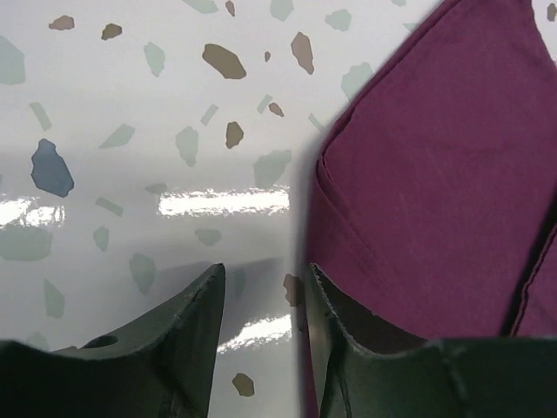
How much farther into the scene does point 507,195 lie than point 310,189? (Unit: centimeters) Round it. Answer in JSON.

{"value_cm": 6}

Quick one: depth of point 318,237? (Unit: centimeters) Round it. Answer in JSON.

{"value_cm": 17}

Can you estimate how far point 28,145 is from point 491,95? (Unit: centimeters) Round it. Answer in JSON.

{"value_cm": 26}

Depth of point 42,228 from the viewer? (Unit: centimeters) Round it. Answer in JSON.

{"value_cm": 12}

Find the distance between point 163,163 and point 318,237. (Unit: centimeters) Round it. Answer in JSON.

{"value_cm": 8}

I'd like the distance from the camera to point 491,95. (Unit: centimeters) Round it. Answer in JSON.

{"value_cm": 22}

what depth is point 28,145 at
(Unit: centimeters) Round it. Answer in JSON.

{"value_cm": 12}

